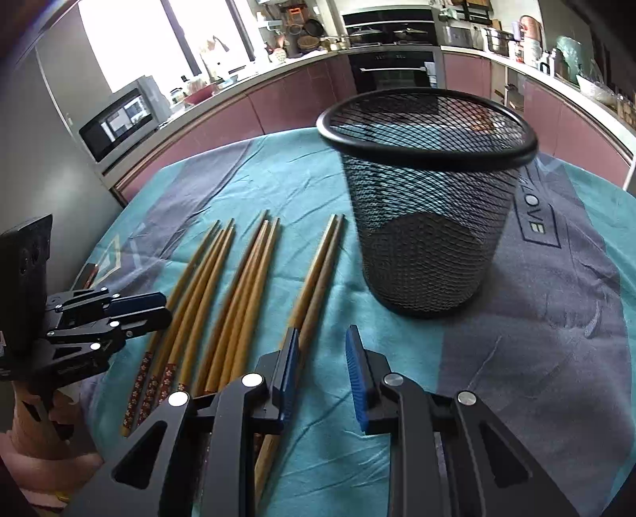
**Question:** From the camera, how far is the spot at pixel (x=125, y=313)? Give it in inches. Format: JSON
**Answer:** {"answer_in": 5.6}

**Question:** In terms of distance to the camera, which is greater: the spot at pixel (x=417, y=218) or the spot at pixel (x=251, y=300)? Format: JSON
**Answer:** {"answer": "spot at pixel (x=251, y=300)"}

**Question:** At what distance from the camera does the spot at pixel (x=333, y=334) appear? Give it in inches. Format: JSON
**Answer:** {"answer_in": 5.2}

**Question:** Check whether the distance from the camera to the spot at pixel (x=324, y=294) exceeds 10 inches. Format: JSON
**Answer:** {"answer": false}

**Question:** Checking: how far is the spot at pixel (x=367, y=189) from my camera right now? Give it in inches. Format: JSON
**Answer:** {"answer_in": 3.1}

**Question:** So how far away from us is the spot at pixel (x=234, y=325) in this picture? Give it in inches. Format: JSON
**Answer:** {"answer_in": 5.9}

